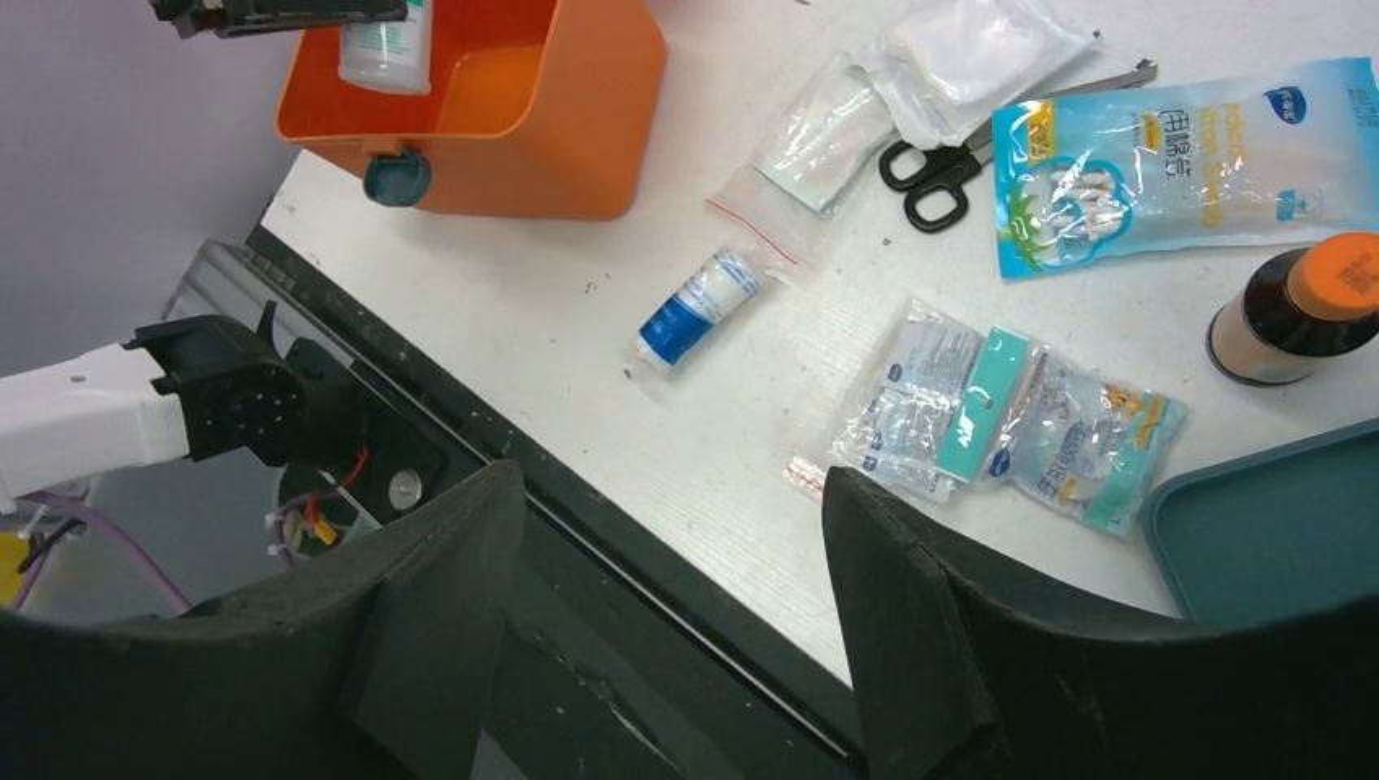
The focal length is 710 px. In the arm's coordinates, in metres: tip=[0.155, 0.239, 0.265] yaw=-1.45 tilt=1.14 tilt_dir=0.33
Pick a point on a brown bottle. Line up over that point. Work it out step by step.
Brown bottle: pixel (1300, 317)
Spot straight below the gripper: (874, 518)
Offset right in the picture ≈ 0.174 m
Offset up in the picture ≈ 0.069 m
Picture right, in the arm's axes = (cos(yaw), sin(yaw)) = (cos(-1.45), sin(-1.45)) = (0.121, -0.993)
Picture up, in the arm's axes = (-sin(yaw), cos(yaw)) = (0.993, 0.121)
Move = offset right × picture right + offset up × picture up = 0.174 × (0.121, -0.993) + 0.069 × (0.993, 0.121) = (0.090, -0.164) m
Goal = tip + move = (0.155, 0.239) + (0.090, -0.164) = (0.245, 0.075) m
Distance to move = √(0.090² + (-0.164)²) = 0.187 m
Lined up before the move (within 0.02 m)? 0.187 ≥ 0.02, so no
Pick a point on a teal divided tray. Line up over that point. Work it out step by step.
Teal divided tray: pixel (1261, 524)
Spot straight below the gripper: (874, 518)
Offset right in the picture ≈ 0.173 m
Offset up in the picture ≈ -0.006 m
Picture right, in the arm's axes = (cos(yaw), sin(yaw)) = (cos(-1.45), sin(-1.45)) = (0.121, -0.993)
Picture up, in the arm's axes = (-sin(yaw), cos(yaw)) = (0.993, 0.121)
Move = offset right × picture right + offset up × picture up = 0.173 × (0.121, -0.993) + (-0.006) × (0.993, 0.121) = (0.015, -0.173) m
Goal = tip + move = (0.155, 0.239) + (0.015, -0.173) = (0.170, 0.066) m
Distance to move = √(0.015² + (-0.173)²) = 0.174 m
Lined up before the move (within 0.02 m)? 0.174 ≥ 0.02, so no
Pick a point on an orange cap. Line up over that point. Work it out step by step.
Orange cap: pixel (1334, 277)
Spot straight below the gripper: (874, 518)
Offset right in the picture ≈ 0.179 m
Offset up in the picture ≈ 0.077 m
Picture right, in the arm's axes = (cos(yaw), sin(yaw)) = (cos(-1.45), sin(-1.45)) = (0.121, -0.993)
Picture up, in the arm's axes = (-sin(yaw), cos(yaw)) = (0.993, 0.121)
Move = offset right × picture right + offset up × picture up = 0.179 × (0.121, -0.993) + 0.077 × (0.993, 0.121) = (0.098, -0.168) m
Goal = tip + move = (0.155, 0.239) + (0.098, -0.168) = (0.253, 0.071) m
Distance to move = √(0.098² + (-0.168)²) = 0.194 m
Lined up before the move (within 0.02 m)? 0.194 ≥ 0.02, so no
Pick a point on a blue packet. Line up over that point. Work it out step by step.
Blue packet: pixel (1233, 161)
Spot straight below the gripper: (874, 518)
Offset right in the picture ≈ 0.180 m
Offset up in the picture ≈ 0.162 m
Picture right, in the arm's axes = (cos(yaw), sin(yaw)) = (cos(-1.45), sin(-1.45)) = (0.121, -0.993)
Picture up, in the arm's axes = (-sin(yaw), cos(yaw)) = (0.993, 0.121)
Move = offset right × picture right + offset up × picture up = 0.180 × (0.121, -0.993) + 0.162 × (0.993, 0.121) = (0.183, -0.159) m
Goal = tip + move = (0.155, 0.239) + (0.183, -0.159) = (0.338, 0.080) m
Distance to move = √(0.183² + (-0.159)²) = 0.242 m
Lined up before the move (within 0.02 m)? 0.242 ≥ 0.02, so no
